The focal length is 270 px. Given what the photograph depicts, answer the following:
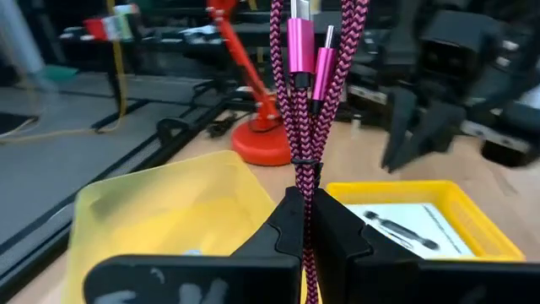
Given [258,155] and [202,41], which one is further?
[202,41]

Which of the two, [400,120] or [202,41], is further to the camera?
[202,41]

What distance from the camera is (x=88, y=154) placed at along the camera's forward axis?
2.183 meters

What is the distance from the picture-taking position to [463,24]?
0.768ft

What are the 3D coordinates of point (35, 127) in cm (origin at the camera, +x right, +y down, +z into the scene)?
(-230.6, -27.5, 263.3)

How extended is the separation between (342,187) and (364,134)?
10.56 inches

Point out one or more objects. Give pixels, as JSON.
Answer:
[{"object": "red-pink braided cord", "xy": [314, 93]}]

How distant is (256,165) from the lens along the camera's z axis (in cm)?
45.9

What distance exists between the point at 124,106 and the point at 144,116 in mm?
283

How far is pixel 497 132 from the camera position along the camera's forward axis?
0.798 feet

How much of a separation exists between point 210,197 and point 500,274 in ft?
1.211

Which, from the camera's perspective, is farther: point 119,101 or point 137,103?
point 137,103

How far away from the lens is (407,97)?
0.868ft

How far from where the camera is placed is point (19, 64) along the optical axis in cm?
359.3

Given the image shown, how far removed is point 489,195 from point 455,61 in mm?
252

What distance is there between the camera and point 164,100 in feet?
10.463

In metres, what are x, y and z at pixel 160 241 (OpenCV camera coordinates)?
(-0.130, 0.101, 0.318)

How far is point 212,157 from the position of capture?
36.6 cm
